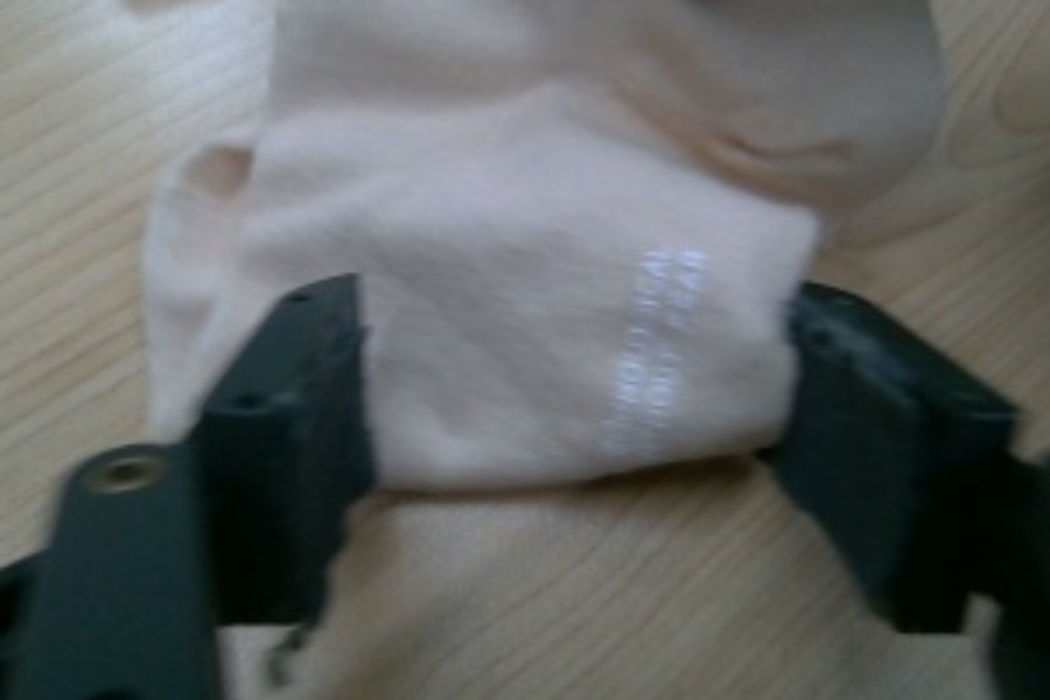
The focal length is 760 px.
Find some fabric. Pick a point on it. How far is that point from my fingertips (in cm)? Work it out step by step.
Where the fingertips would meet: pixel (555, 372), depth ≈ 11.4 cm
Fabric: pixel (568, 138), depth ≈ 9.6 cm
Forward = object depth − fingertip depth = 9.6 − 11.4 = -1.8 cm
Right of the fingertips ≈ 0.0 cm
Down from the fingertips ≈ -3.1 cm
Total distance = √(forward² + right² + down²) = √((-1.8)² + 0.0² + (-3.1)²) = 3.6 cm
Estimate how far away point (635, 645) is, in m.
0.100
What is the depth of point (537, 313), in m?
0.087
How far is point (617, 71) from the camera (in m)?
0.107
